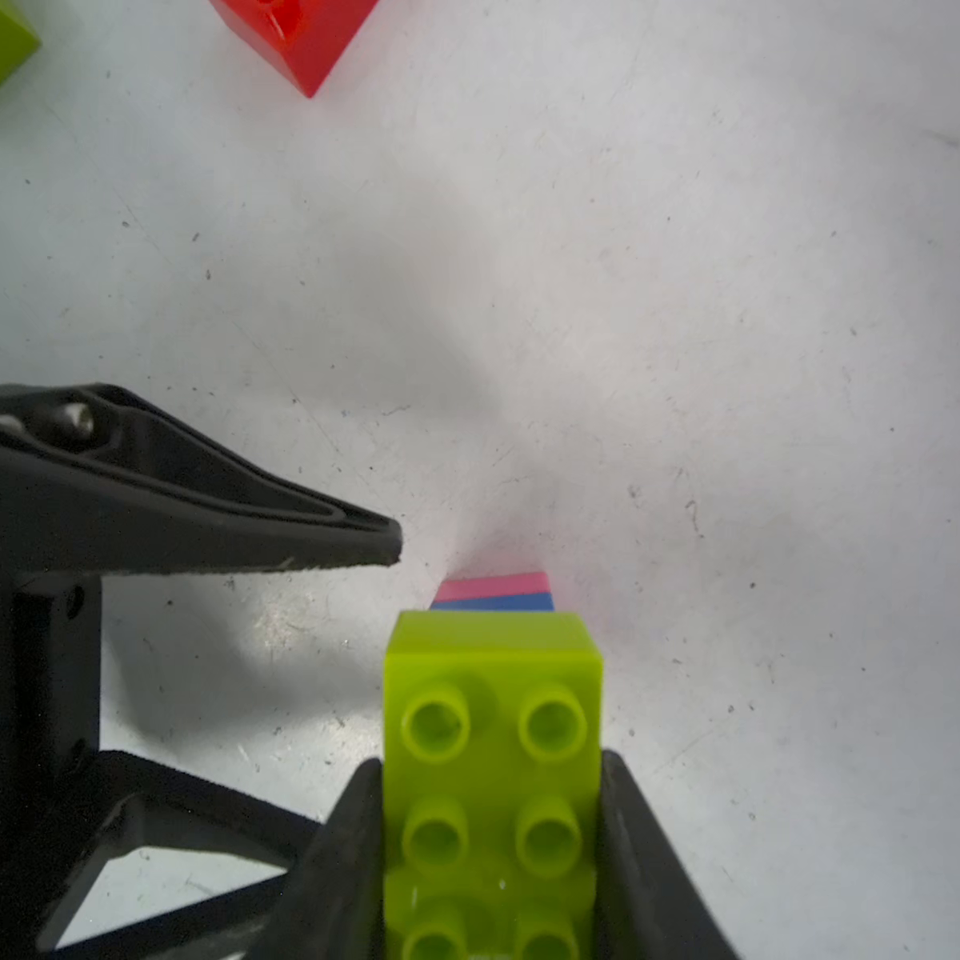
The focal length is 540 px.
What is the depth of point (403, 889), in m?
0.08
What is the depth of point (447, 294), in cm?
15.3
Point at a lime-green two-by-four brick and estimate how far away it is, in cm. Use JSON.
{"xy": [494, 682], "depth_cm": 8.0}
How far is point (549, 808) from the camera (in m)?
0.08
